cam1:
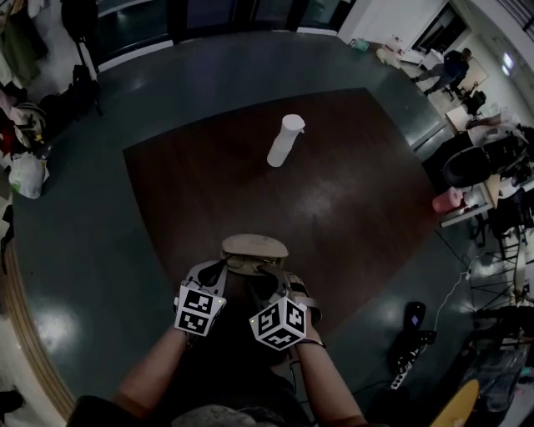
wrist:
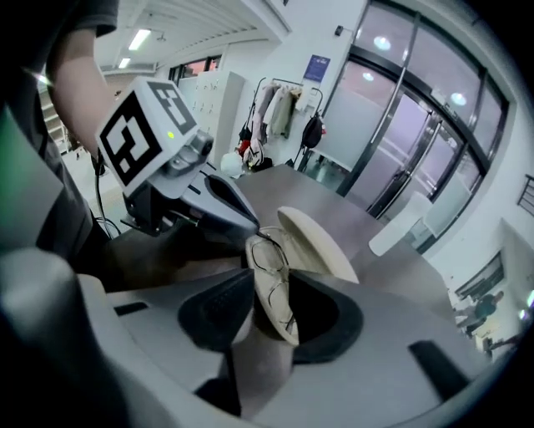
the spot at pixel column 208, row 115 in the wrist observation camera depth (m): 2.0
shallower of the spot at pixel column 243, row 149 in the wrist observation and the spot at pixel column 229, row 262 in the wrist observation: spot at pixel column 229, row 262 in the wrist observation
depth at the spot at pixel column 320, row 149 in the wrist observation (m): 2.1
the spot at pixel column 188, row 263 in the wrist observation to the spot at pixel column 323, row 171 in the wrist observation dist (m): 2.5
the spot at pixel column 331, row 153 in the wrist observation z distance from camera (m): 2.0
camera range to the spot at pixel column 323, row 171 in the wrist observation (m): 2.2
